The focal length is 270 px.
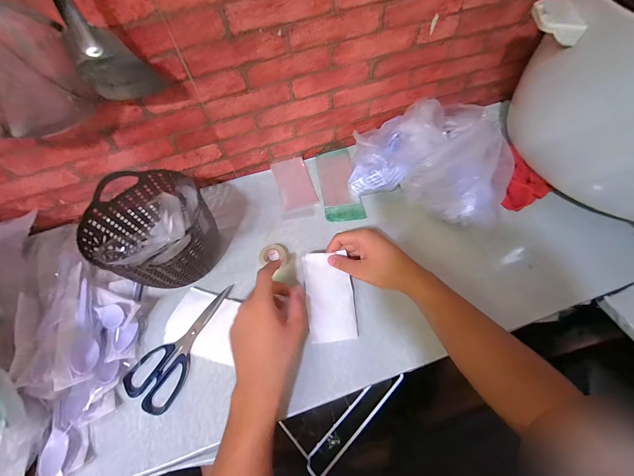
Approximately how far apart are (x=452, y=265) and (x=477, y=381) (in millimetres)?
178

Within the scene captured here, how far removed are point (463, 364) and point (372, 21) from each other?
0.495 m

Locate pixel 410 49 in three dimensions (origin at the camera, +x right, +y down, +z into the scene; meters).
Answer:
(0.159, -0.322, 0.457)

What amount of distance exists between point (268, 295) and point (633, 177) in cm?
60.1

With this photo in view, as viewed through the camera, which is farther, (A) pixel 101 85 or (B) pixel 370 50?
(B) pixel 370 50

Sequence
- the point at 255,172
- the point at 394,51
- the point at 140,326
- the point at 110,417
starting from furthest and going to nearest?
the point at 255,172 → the point at 394,51 → the point at 140,326 → the point at 110,417

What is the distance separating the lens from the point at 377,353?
376 mm

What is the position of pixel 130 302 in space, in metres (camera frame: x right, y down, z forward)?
(-0.276, 0.095, 0.396)

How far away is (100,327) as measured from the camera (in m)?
0.386

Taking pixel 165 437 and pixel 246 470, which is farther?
pixel 165 437

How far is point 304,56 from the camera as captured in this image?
0.409m

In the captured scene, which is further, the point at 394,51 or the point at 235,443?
the point at 394,51

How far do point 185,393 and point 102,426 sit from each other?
0.338ft

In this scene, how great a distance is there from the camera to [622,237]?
0.426 meters

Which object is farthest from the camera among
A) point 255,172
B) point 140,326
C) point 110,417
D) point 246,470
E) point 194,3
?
point 255,172

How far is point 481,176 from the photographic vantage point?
42.7 centimetres

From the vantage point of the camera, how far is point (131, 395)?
35.5 cm

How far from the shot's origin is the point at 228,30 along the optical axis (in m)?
0.346

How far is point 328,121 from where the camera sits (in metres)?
0.519

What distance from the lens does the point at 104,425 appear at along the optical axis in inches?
13.45

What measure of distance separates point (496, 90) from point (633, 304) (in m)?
0.459

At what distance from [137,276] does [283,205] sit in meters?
0.258

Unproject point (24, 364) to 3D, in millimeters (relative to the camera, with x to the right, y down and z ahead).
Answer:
(-371, 161, 340)
